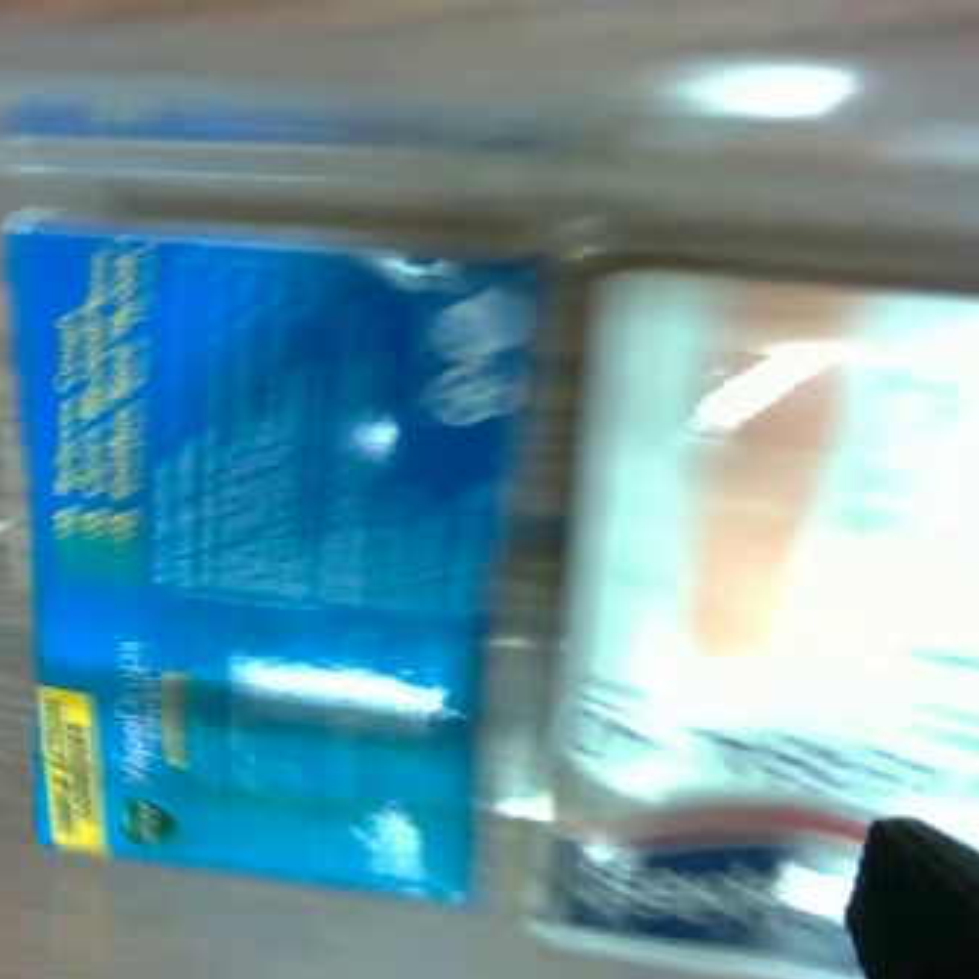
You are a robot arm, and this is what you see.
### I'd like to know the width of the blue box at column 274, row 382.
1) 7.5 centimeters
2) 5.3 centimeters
1

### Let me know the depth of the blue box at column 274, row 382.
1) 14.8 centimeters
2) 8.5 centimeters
1

